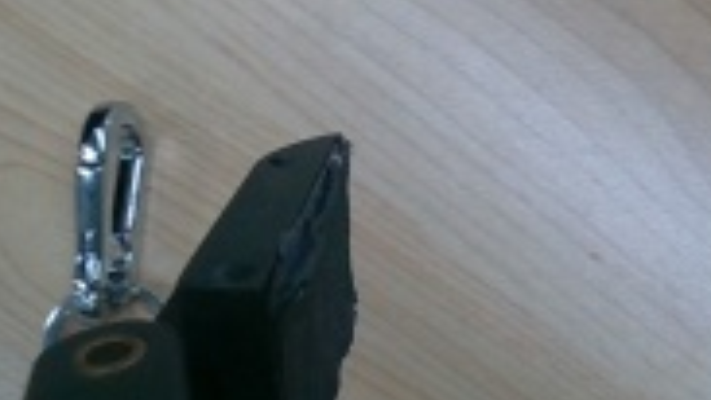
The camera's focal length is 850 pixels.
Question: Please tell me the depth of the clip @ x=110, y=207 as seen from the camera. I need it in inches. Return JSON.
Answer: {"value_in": 7}

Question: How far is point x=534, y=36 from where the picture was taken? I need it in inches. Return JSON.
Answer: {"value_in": 8}

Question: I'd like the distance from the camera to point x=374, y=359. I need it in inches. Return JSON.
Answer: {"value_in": 7}

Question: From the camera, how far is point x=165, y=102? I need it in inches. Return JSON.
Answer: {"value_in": 8}

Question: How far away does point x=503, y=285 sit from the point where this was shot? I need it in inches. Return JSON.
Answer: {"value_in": 7}

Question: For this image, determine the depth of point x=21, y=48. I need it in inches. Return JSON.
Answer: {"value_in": 8}

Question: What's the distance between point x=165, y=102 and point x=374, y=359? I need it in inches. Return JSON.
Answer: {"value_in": 3}

